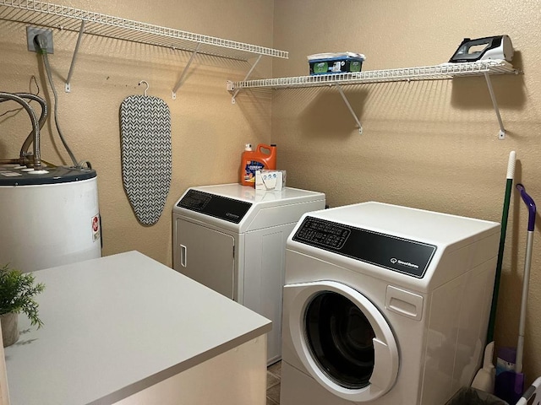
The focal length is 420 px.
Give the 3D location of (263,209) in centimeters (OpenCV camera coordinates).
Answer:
(-4, 4, 222)

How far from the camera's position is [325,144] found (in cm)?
276

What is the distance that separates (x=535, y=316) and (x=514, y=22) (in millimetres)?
1365

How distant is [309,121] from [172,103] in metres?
0.92

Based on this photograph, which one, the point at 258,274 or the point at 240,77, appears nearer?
the point at 258,274

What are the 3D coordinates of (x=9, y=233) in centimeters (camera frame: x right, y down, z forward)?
(-92, 11, 147)

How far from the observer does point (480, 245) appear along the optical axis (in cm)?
173

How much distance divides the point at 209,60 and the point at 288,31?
2.09ft

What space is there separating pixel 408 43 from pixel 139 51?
58.9 inches

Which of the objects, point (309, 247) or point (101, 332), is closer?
point (101, 332)

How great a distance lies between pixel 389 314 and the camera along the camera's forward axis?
5.09 feet

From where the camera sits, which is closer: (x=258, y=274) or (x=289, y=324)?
(x=289, y=324)

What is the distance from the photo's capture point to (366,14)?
8.06 feet

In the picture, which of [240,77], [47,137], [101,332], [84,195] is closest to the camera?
[101,332]

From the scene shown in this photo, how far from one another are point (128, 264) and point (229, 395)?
0.62 meters

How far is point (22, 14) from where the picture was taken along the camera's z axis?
1.89 metres

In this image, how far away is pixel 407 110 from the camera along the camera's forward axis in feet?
7.57

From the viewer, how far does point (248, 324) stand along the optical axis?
1.04 meters

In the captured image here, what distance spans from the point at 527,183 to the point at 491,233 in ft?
1.11

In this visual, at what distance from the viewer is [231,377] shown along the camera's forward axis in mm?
997

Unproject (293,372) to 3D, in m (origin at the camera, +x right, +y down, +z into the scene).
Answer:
(0.11, 0.80, 1.95)

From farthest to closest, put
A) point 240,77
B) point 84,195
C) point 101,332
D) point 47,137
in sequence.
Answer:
point 240,77 > point 47,137 > point 84,195 > point 101,332

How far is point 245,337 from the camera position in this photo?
100 centimetres
